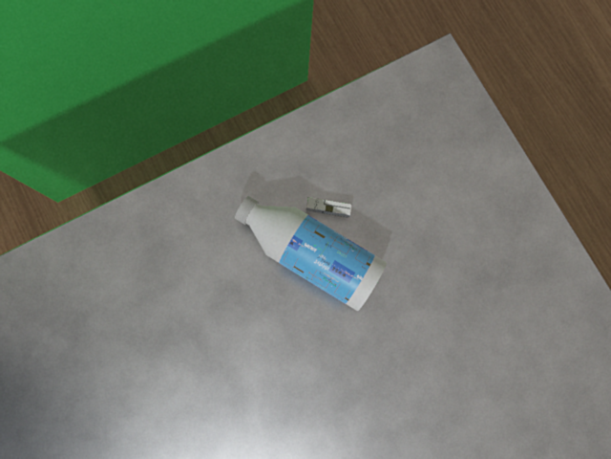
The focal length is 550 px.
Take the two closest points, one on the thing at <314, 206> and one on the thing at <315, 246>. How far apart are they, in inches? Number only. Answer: 0.5
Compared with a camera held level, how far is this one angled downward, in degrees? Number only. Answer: 79
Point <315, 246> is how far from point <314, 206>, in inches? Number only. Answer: 2.9
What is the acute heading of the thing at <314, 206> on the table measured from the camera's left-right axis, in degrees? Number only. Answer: 9
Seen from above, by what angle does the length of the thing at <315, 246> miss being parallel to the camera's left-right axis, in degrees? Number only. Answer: 31
